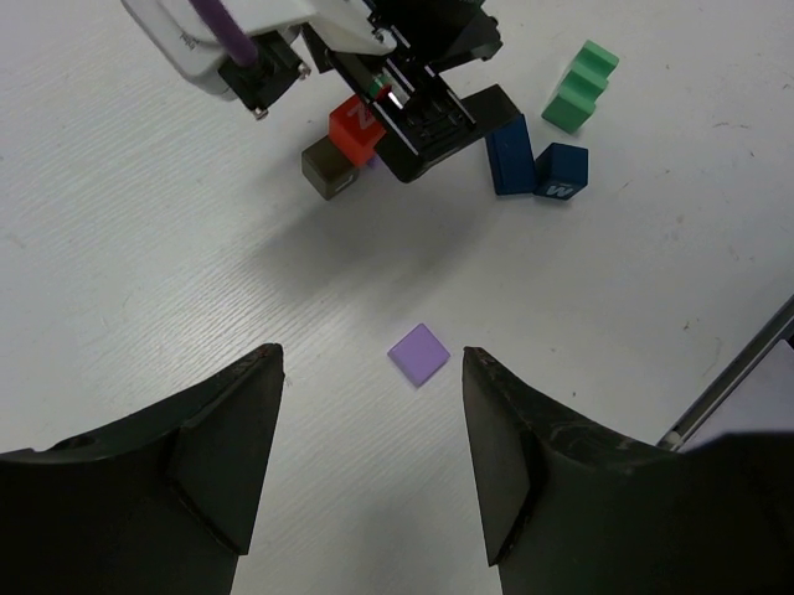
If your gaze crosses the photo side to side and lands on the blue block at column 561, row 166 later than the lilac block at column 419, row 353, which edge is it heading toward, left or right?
right
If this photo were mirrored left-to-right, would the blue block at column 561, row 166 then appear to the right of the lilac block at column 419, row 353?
no
